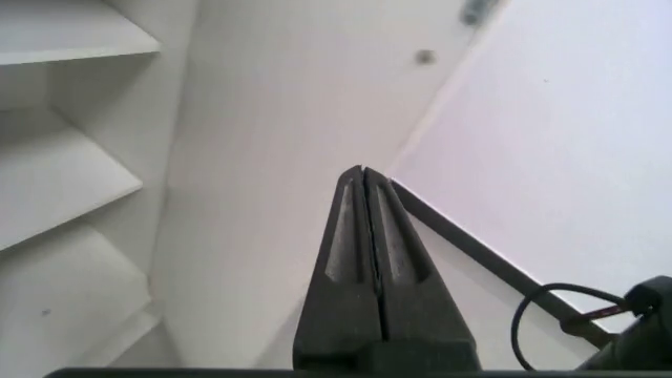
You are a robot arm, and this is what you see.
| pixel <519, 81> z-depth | 55 centimeters. |
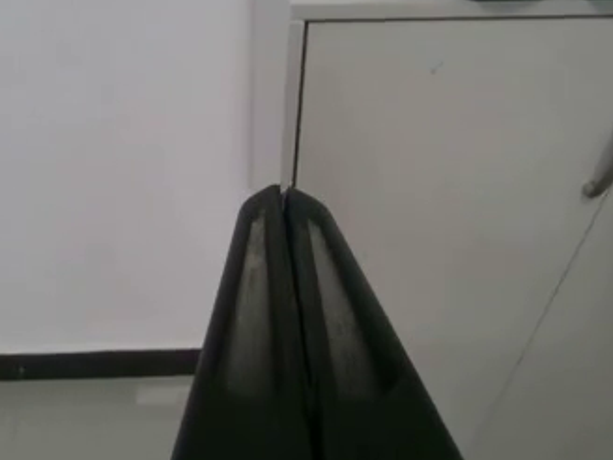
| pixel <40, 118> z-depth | 68 centimeters. |
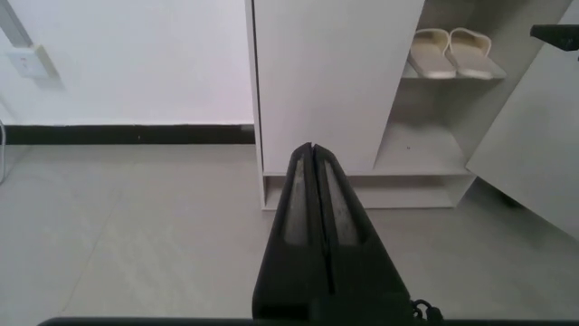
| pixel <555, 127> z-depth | 50 centimeters. |
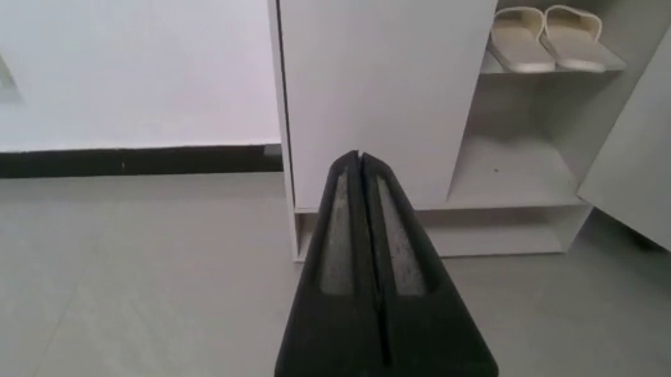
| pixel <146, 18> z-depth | 71 centimeters. |
